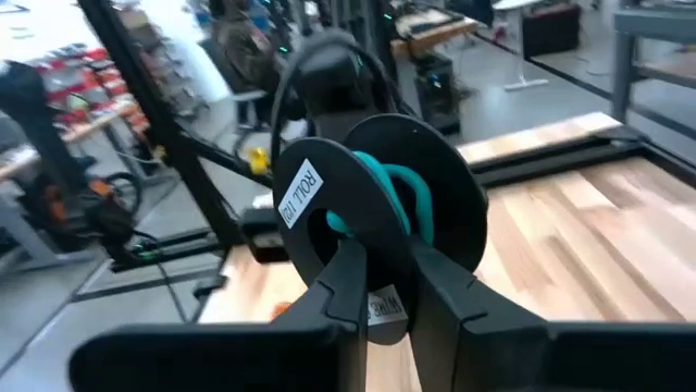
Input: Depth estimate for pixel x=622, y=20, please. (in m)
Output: 1.559 m
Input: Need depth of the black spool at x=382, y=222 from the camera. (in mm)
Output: 85 mm
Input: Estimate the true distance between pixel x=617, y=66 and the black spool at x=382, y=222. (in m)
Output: 2.184 m
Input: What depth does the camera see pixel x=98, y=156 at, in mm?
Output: 3360 mm
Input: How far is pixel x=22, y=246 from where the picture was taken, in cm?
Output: 270.9 cm
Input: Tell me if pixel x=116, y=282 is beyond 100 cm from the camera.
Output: yes
